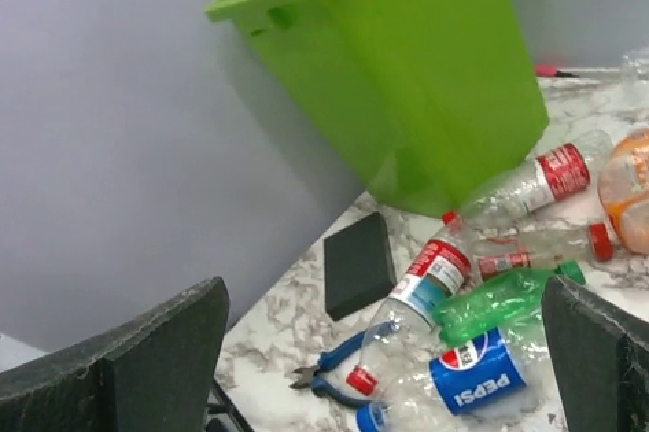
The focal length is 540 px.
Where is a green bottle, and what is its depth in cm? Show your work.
Pixel: (506, 298)
Opposite edges: (440, 326), (582, 273)
Size in the image = sqrt((582 - 440)^2 + (326 - 273)^2) = 152 px
True size: about 15.3 cm
Depth = focal length * true size / size in the image = 540 * 15.3 / 152 = 54.4 cm
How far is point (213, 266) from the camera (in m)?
0.851
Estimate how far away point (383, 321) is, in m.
0.620
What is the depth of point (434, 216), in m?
0.771
